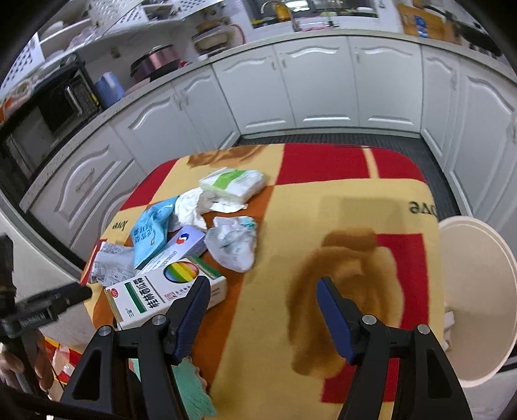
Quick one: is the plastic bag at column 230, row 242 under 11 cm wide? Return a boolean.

true

